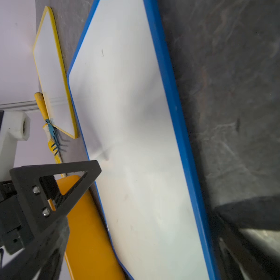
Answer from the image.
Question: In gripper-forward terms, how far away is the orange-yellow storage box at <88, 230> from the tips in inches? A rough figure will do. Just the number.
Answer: 4

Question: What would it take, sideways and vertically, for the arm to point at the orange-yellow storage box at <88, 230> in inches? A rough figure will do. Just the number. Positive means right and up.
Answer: -3, -7

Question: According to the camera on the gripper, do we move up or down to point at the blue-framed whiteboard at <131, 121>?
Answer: up

